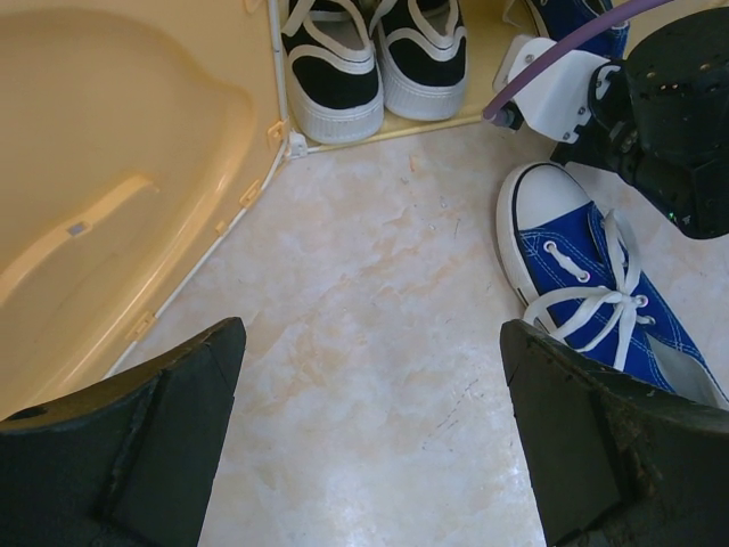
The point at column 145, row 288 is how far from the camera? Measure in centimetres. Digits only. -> 27.8
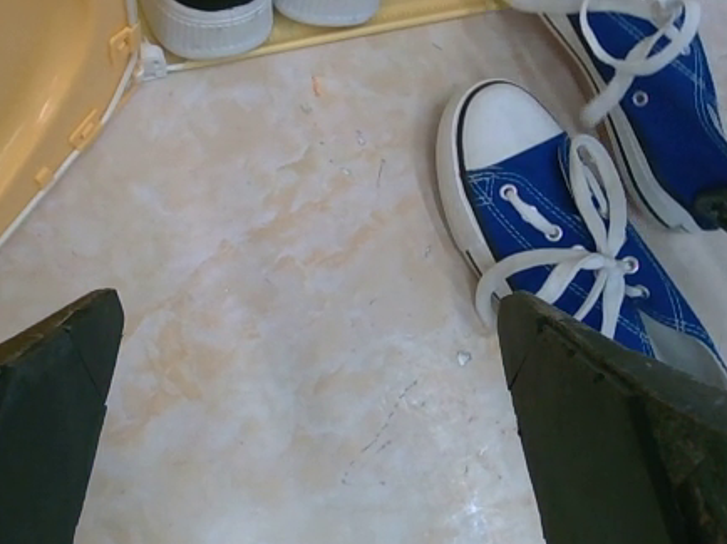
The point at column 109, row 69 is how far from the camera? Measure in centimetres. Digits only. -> 32.6
